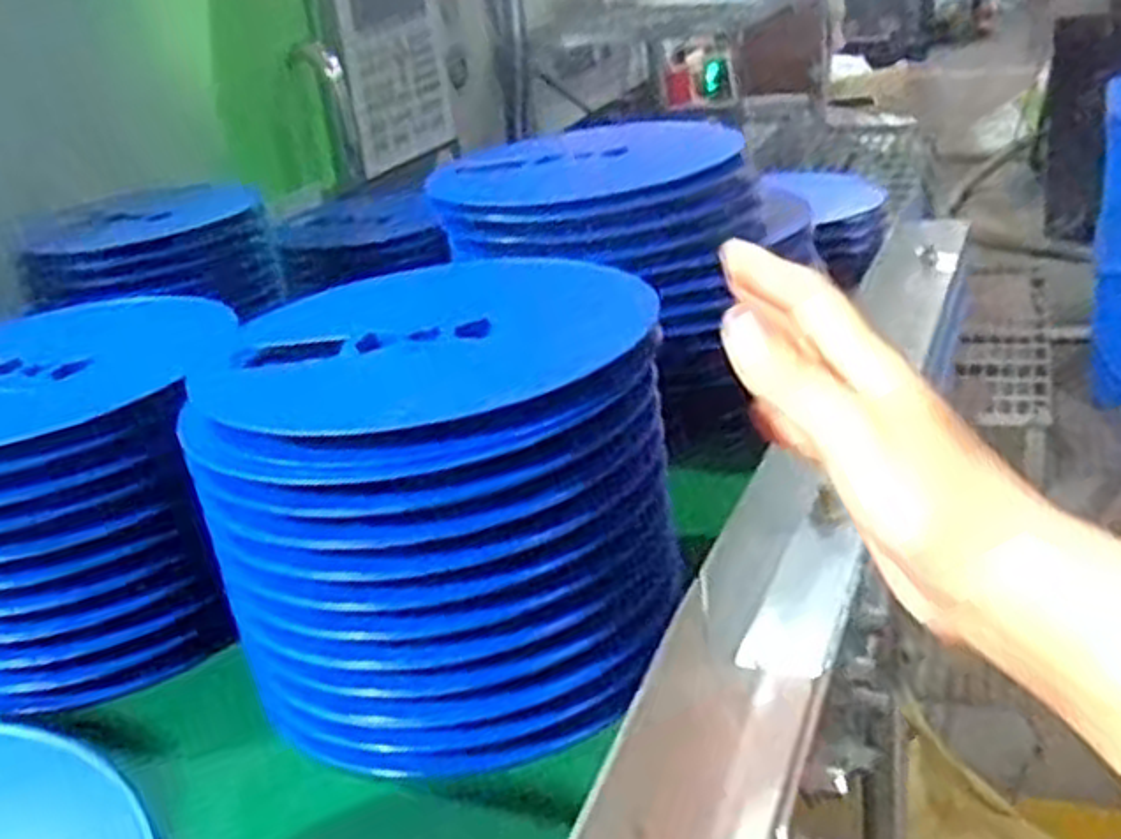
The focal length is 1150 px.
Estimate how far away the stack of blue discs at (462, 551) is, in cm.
44.9
